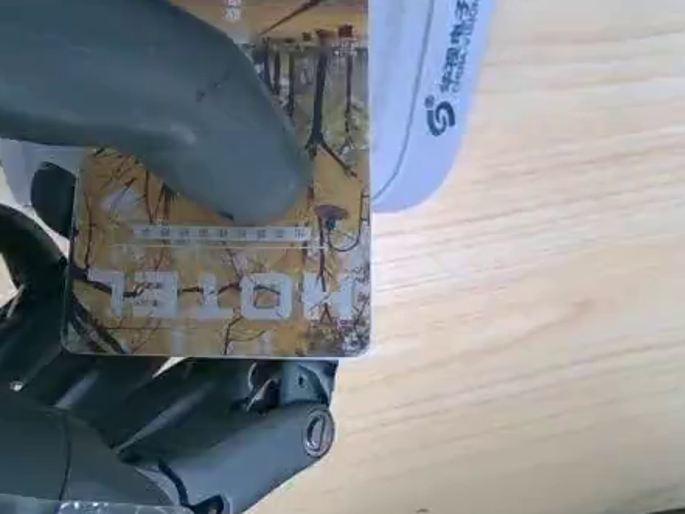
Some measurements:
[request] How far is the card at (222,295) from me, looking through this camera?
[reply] 4.7 in
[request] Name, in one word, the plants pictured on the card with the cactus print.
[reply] Trees
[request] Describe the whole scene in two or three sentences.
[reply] A dark grey robotic hand grips a card printed with bare trees on a yellow-brown background and large pale lettering that appears upside down. Behind it, a white device with a dark logo and Chinese characters rests on a pale surface with a wood-grain pattern.
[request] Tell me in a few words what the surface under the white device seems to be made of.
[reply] Light wood or wood-look laminate
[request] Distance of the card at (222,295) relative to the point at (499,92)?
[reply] 5.1 in
